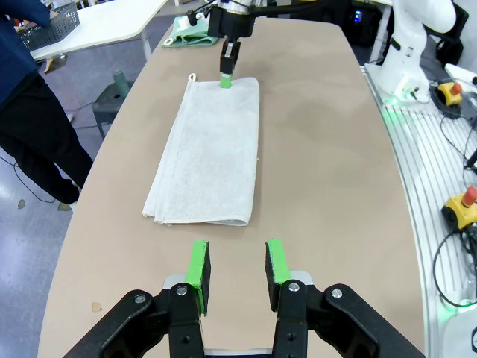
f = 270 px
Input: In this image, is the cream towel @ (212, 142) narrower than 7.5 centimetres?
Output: Nope
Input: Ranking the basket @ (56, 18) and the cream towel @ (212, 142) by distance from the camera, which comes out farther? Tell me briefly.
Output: The basket, I'd say.
